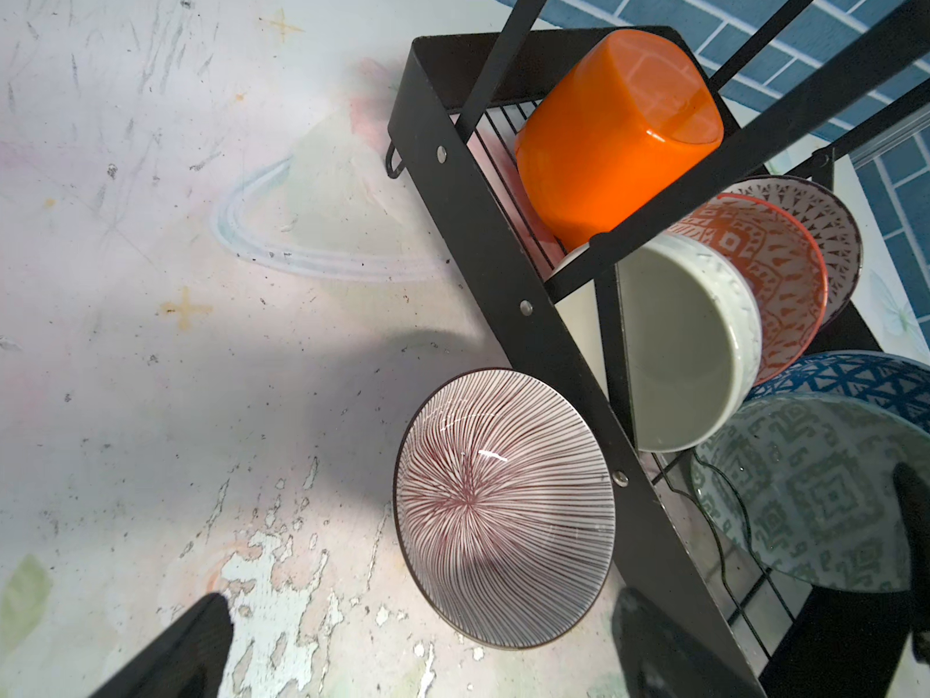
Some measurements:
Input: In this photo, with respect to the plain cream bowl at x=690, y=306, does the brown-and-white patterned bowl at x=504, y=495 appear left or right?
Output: Left
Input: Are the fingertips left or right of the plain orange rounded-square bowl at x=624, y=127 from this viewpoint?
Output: Left
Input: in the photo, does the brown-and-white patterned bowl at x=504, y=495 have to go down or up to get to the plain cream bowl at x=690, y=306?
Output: Up
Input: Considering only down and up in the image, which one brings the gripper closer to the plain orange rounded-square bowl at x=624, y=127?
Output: Up
